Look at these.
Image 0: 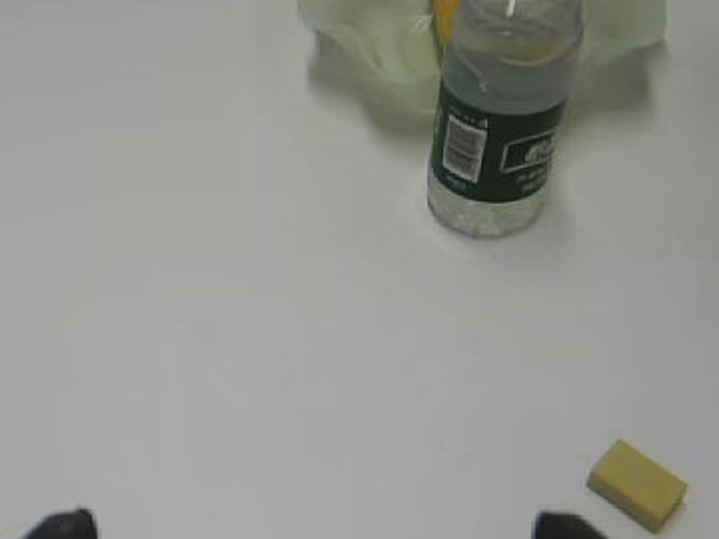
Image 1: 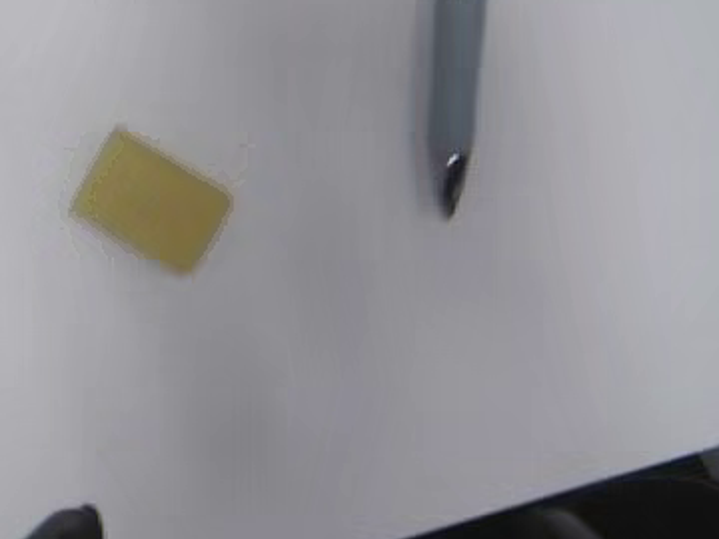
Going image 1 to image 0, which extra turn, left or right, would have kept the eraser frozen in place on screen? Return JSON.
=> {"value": "right"}
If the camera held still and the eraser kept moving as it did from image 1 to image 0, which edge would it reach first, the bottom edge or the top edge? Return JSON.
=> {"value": "the bottom edge"}
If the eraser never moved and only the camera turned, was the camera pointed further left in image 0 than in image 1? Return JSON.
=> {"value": "yes"}
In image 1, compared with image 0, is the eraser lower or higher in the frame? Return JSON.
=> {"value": "higher"}
